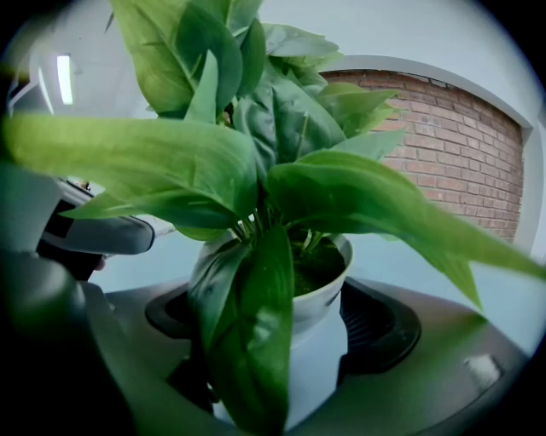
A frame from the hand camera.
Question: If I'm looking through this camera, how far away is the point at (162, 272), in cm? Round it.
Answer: 19

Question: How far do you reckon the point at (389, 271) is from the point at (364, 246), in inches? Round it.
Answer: 3

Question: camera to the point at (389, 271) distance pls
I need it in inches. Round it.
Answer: 6

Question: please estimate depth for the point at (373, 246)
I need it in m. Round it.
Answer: 0.23

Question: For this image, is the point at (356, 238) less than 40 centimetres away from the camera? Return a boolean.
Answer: true

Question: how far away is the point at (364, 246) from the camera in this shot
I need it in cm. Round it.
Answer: 24

